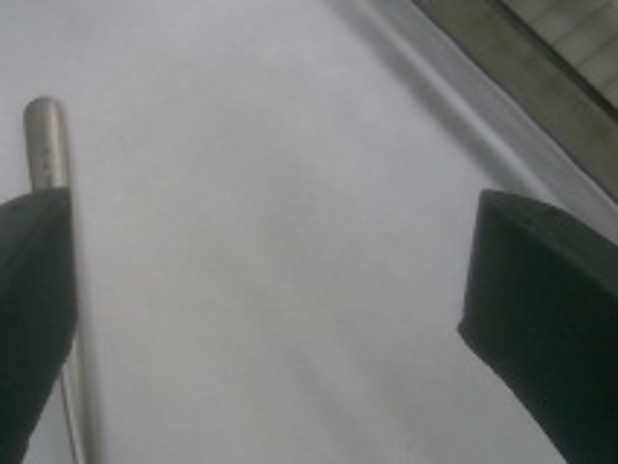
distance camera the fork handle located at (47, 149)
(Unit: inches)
7.8 in

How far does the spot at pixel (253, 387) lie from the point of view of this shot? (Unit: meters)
0.186 m

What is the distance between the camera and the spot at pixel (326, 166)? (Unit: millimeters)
204 mm

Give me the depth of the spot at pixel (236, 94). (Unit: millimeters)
208 mm

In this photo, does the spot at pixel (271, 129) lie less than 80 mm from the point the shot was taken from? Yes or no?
no

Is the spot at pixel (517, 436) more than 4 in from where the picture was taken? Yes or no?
yes

